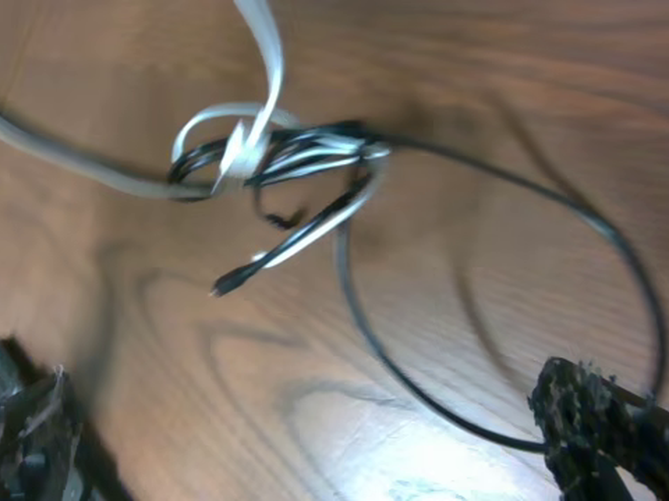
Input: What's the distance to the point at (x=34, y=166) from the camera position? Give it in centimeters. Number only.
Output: 62.9
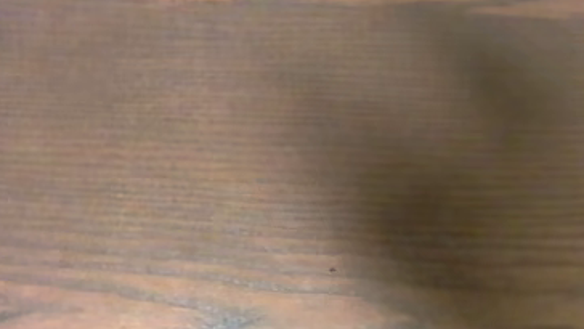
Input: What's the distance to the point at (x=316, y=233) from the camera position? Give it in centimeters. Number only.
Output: 27.0
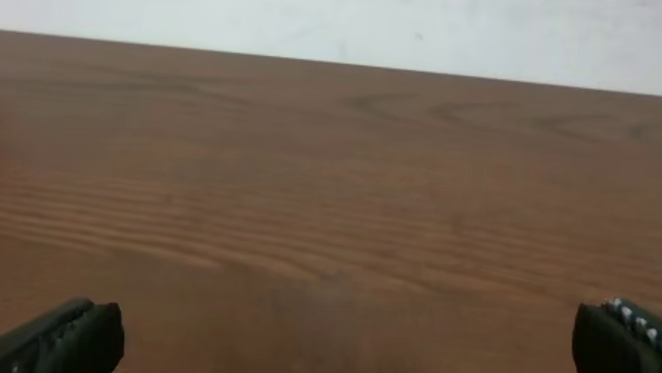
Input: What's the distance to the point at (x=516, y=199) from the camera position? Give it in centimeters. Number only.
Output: 40.6
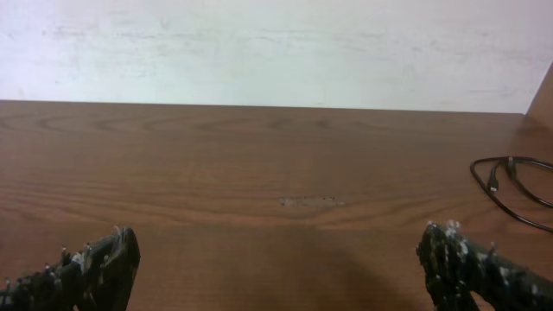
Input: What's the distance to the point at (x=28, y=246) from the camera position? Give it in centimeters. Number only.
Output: 28.9
